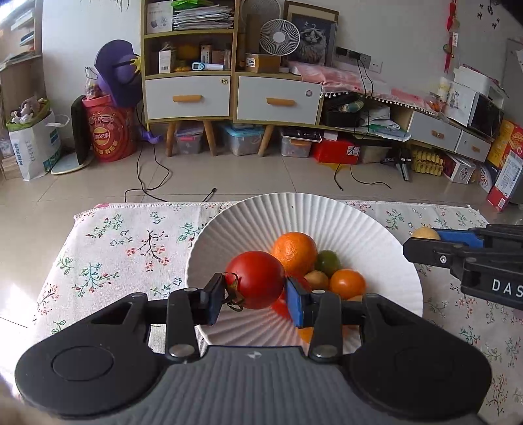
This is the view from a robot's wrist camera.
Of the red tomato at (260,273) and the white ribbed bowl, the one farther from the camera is the white ribbed bowl.
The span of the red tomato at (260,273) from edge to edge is 3.1 cm.
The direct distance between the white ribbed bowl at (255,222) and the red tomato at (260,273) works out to 10.4 cm.
